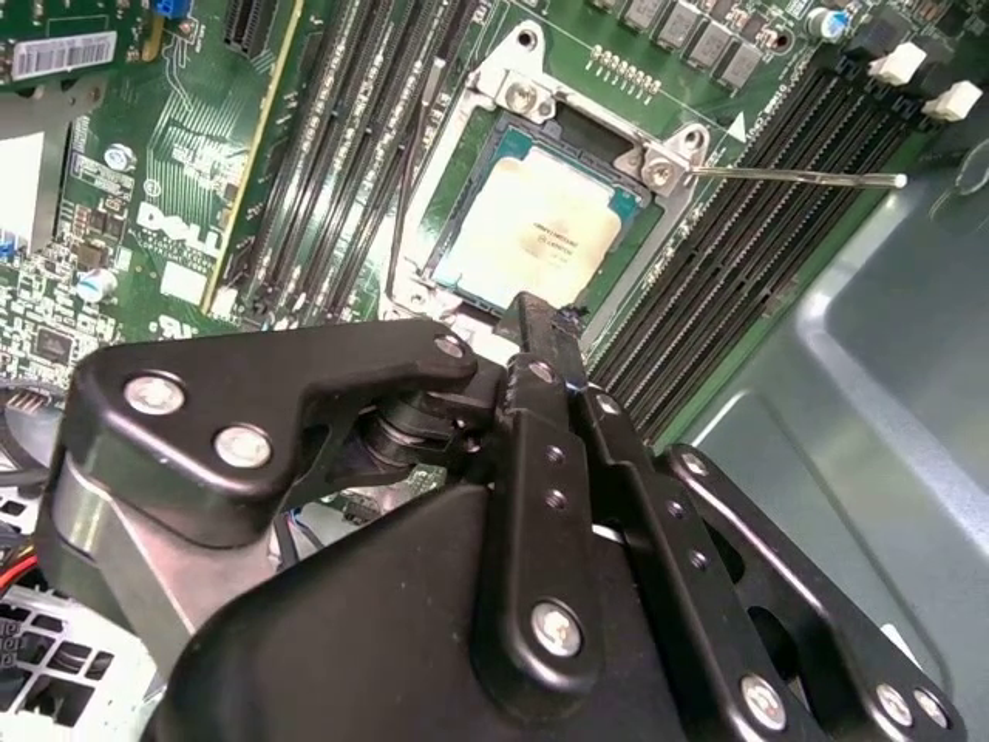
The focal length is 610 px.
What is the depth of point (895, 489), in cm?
14.8
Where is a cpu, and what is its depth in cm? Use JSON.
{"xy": [533, 226], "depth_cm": 18.4}
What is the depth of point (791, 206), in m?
0.186
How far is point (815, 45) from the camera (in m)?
0.165
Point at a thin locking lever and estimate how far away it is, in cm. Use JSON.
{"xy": [796, 176], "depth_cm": 13.6}
